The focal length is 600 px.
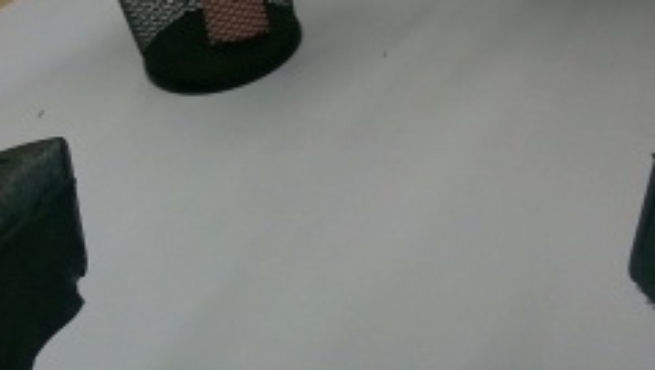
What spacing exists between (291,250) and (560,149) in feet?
0.34

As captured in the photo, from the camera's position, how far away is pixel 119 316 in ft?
0.63

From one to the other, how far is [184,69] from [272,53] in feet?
0.14

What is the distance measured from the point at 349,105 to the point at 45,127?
14.9 centimetres

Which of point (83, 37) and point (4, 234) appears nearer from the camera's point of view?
point (4, 234)

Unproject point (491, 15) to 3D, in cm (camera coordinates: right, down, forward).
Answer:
(8.1, -8.4, 29.6)

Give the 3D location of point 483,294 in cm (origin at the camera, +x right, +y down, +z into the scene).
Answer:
(4.6, 3.2, 17.6)

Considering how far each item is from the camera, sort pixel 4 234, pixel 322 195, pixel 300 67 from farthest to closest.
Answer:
pixel 300 67
pixel 322 195
pixel 4 234

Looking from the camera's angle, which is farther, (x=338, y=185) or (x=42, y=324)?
(x=338, y=185)

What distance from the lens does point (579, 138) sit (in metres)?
0.22

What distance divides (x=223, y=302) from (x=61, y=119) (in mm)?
155

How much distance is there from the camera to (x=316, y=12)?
0.33 meters

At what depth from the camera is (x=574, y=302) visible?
170mm

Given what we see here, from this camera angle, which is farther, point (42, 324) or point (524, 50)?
point (524, 50)

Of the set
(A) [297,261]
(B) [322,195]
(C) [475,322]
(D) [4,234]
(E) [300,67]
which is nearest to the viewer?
(D) [4,234]

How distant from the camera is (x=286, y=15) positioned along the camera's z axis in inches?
11.24

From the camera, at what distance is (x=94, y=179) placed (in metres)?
0.25

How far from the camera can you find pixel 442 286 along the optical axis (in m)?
0.18

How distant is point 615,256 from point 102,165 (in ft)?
0.66

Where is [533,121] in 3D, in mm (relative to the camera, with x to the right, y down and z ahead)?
(79, -24, 231)

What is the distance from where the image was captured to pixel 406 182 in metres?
0.22

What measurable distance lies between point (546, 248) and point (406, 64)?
4.76 inches

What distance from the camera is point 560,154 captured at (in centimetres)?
21.5
